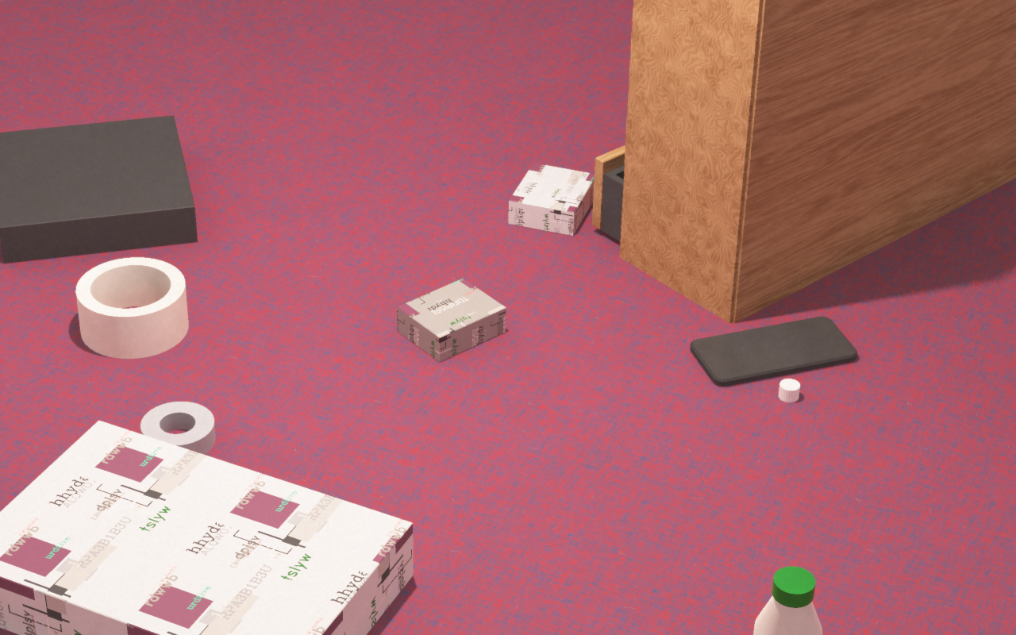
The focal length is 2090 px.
Looking at this photo, what's the depth of the box seen at 451,319 in m? Return JSON.
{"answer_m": 1.98}
The cap seen at 789,390 or pixel 968,208, farther from camera? Return JSON.
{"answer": "pixel 968,208"}
Between the cap seen at 789,390 and the phone seen at 772,351, how far is it in m? Return JSON.
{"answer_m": 0.07}
Need depth of the phone seen at 772,351 from the camera. (Unit: m) Return JSON.
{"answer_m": 1.98}
Need depth of pixel 294,304 from the camera. (Unit: m) Return JSON.
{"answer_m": 2.05}
Pixel 694,171 is how far from the camera in m? Return JSON.
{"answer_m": 1.99}
Between pixel 494,210 and the box seen at 451,319, what's the distance in m? Return JSON.
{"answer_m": 0.25}
